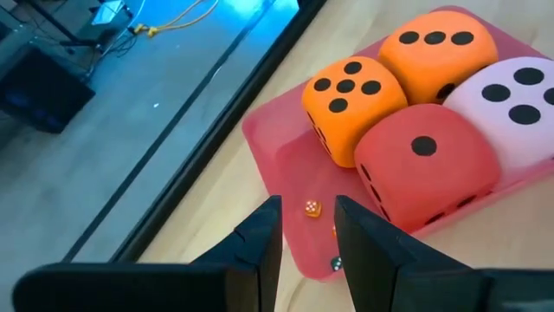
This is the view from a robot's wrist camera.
**Would the left arm have the shorter reach to the pink die located at <503, 99>, if arms stood at the photo's left and right edges?
A: no
B: yes**
A

**Sweeping sideways from the photo's centre, which direction gets you to the red die located at <428, 165> before you hit the edge, left or right?
A: left
B: right**
B

